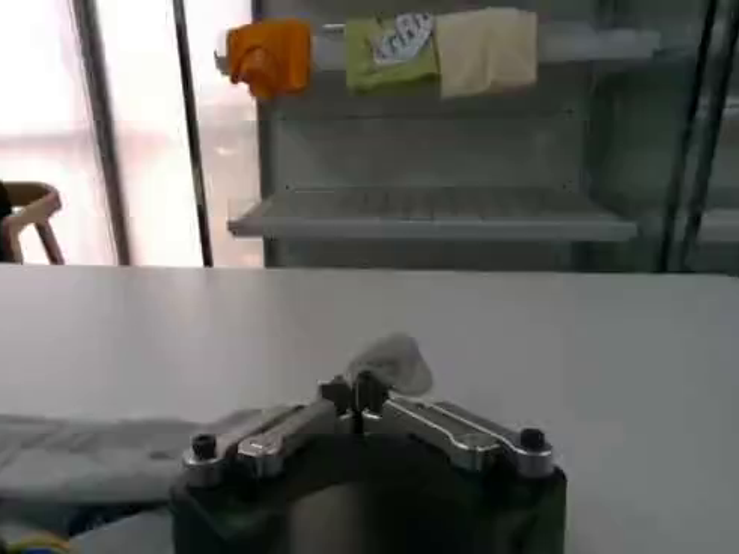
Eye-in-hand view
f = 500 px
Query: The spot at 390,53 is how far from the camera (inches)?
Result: 40.4 in
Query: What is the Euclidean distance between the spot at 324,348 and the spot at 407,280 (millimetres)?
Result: 191 mm
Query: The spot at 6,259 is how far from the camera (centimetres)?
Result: 138.0 cm
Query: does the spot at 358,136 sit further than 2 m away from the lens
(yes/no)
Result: No
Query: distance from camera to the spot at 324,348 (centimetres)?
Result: 42.2 cm
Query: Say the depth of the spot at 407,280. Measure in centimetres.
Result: 58.6 cm
